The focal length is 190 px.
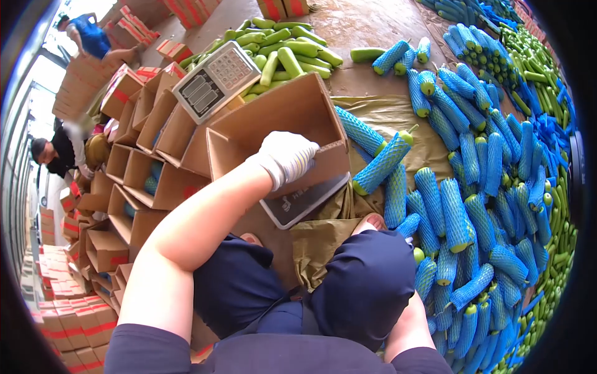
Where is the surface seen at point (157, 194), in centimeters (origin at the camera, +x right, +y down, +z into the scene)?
(-45.7, 2.7, 50.1)

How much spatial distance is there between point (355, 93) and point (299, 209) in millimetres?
539

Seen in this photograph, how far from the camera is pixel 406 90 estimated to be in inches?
26.56

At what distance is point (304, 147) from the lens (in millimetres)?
293

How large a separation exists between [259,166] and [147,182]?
2.376ft

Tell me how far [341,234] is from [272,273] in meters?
0.28

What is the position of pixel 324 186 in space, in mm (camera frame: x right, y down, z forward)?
(83, -3, 608)

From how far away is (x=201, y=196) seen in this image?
213 millimetres

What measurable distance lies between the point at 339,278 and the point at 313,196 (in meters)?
0.36

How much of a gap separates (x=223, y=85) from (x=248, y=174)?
365 mm

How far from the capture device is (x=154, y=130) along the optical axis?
2.170 feet

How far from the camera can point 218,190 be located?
223 millimetres

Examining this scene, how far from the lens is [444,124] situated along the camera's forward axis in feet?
1.90

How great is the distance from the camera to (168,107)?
2.264ft

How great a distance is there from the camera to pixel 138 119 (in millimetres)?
683

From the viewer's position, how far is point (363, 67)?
2.394 feet

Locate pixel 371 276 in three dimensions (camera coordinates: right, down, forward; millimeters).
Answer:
(97, 118, 219)

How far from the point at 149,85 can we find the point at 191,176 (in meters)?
0.63
